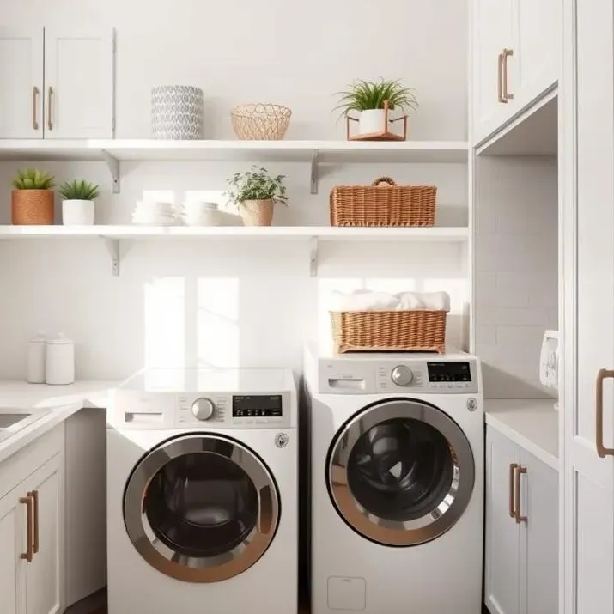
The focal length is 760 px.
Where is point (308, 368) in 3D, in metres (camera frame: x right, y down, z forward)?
(0.01, 0.24, 2.96)

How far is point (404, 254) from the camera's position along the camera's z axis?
337 cm

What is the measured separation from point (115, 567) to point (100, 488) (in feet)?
1.34

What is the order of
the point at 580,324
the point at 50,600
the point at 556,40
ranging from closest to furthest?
the point at 580,324 < the point at 556,40 < the point at 50,600

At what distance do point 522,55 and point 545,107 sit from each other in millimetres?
257

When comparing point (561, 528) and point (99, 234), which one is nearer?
point (561, 528)

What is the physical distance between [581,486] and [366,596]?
1.38m

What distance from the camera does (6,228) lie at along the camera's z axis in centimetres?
299

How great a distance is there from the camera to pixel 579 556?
5.43 ft

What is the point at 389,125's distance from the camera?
309 centimetres

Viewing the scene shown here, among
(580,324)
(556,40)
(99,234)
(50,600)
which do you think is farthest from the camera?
(99,234)

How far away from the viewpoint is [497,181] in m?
3.08

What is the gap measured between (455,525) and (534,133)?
142 centimetres

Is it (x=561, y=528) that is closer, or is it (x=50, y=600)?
(x=561, y=528)

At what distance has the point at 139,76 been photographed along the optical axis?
3254mm

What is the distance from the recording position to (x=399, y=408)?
2768mm

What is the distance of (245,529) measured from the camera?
2.62m

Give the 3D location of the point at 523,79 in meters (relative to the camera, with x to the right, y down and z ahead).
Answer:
(0.68, -0.71, 2.42)

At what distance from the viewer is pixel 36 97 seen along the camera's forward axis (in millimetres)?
3105

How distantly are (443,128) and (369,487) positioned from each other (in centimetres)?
157

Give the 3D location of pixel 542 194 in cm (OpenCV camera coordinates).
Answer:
(94, -45, 308)

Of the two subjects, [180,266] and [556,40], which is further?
[180,266]

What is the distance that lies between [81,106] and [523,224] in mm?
1873
